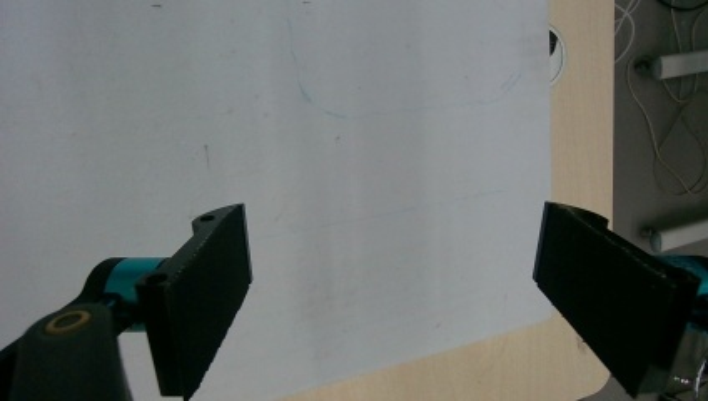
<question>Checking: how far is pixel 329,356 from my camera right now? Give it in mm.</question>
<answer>272 millimetres, roughly.</answer>
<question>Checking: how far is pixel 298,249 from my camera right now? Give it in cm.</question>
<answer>About 25.4 centimetres.</answer>
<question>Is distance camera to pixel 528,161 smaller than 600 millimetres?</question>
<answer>yes</answer>
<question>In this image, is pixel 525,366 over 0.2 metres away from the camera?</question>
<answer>yes</answer>
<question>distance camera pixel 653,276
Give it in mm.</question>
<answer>It's about 68 millimetres away.</answer>
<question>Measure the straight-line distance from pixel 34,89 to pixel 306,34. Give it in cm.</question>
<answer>approx 15.8 centimetres</answer>
